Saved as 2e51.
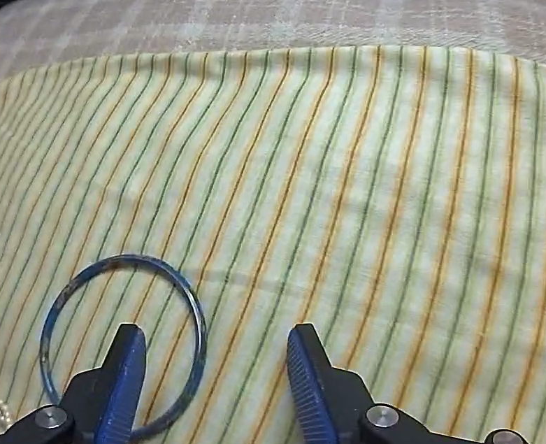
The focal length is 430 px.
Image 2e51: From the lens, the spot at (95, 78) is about 20.1 cm away.
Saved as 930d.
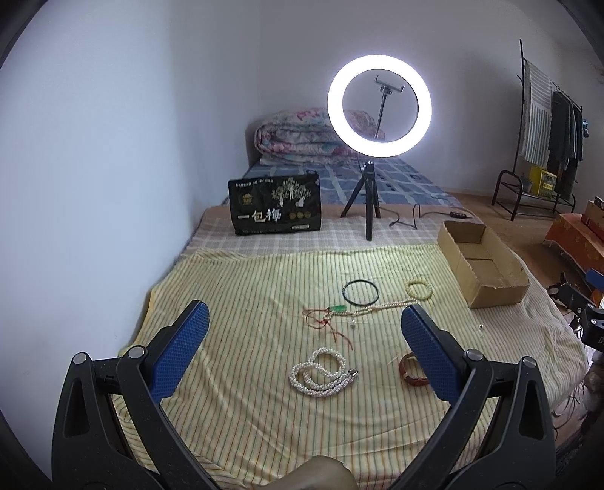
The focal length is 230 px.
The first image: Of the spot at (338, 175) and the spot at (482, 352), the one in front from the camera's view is the spot at (482, 352).
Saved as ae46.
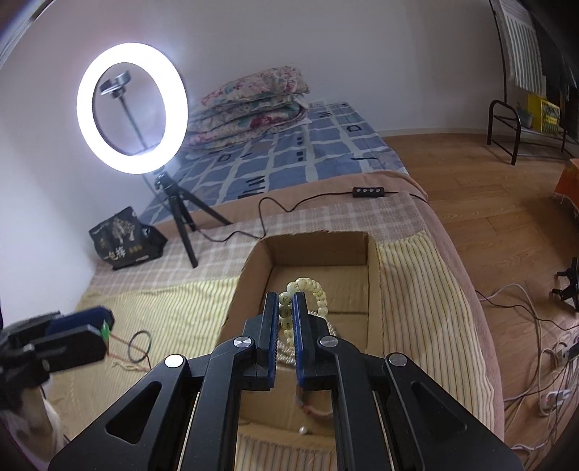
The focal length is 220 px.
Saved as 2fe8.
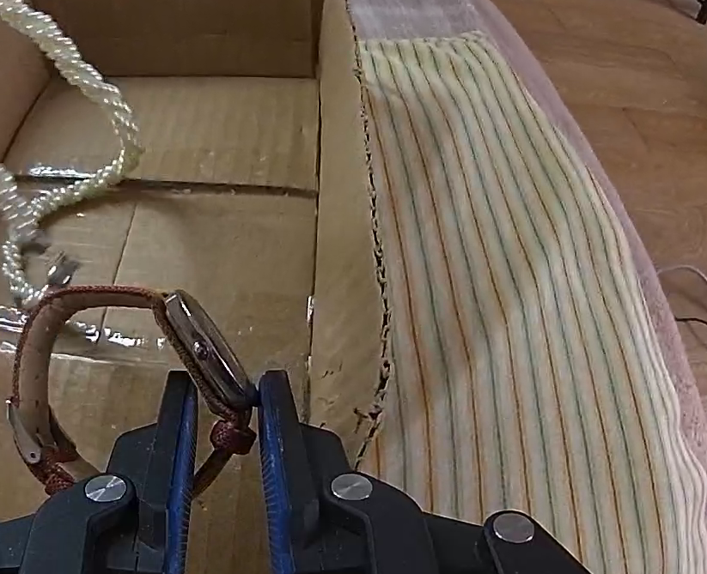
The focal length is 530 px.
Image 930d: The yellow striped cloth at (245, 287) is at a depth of 43.5 cm.
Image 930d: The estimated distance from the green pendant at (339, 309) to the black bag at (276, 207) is 31.4 cm.
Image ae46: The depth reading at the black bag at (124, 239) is 47.8 cm.
